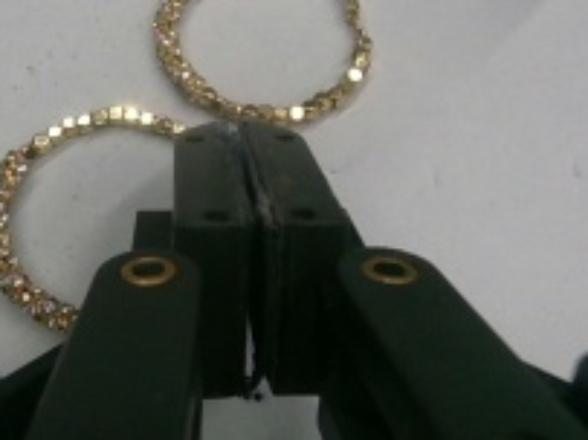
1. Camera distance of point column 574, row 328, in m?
about 0.112 metres
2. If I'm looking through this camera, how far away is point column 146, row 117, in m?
about 0.116 metres
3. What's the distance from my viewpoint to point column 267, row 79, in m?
about 0.124 metres
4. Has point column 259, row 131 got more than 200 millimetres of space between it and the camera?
no
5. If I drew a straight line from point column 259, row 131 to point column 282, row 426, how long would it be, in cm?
about 4.7 centimetres
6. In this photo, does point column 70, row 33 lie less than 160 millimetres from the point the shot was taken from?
yes
